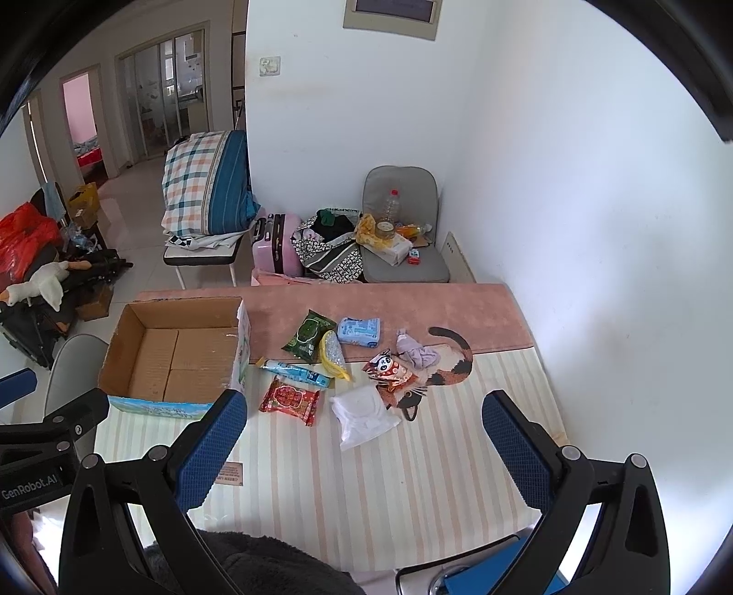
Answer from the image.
Along the camera's viewing axis, the spot at pixel (565, 320) is 60.2 cm out.
The spot at pixel (322, 225) has a depth from the camera of 132.8 cm.
The range from the camera to the spot at pixel (314, 134) is 103.5 cm.
The spot at pixel (230, 355) has a depth from the camera of 57.8 cm.
From the spot at pixel (332, 455) to the spot at pixel (230, 355) it is 31.0 cm.
The spot at pixel (565, 320) lies at a distance from the spot at pixel (314, 134) of about 115.2 cm.
The camera sees the spot at pixel (332, 455) at a depth of 50.9 cm.
Relative to the camera, the spot at pixel (285, 433) sits at a depth of 52.1 cm.
